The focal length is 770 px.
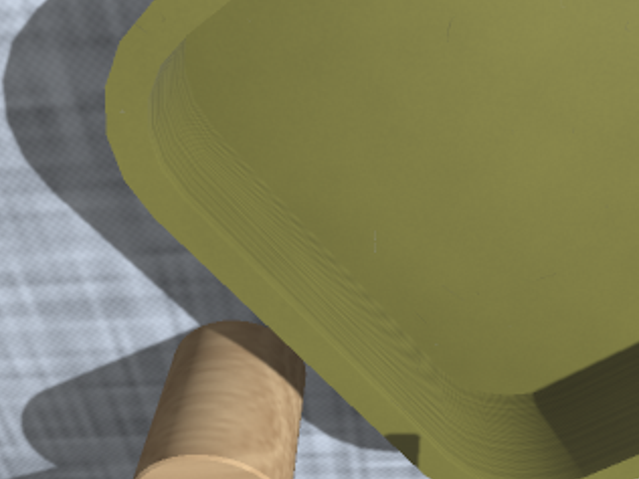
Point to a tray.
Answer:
[601, 87]

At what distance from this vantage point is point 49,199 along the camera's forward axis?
164mm

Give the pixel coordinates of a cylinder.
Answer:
(225,441)

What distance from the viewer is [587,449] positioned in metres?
0.16

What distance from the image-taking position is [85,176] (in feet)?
0.53

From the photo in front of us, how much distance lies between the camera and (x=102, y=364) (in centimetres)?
19.1

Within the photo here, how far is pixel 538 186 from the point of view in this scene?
0.15 metres

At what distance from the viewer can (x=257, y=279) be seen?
0.14 metres

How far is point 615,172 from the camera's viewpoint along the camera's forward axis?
0.484 ft

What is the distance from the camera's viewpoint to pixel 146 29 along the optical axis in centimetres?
11.1
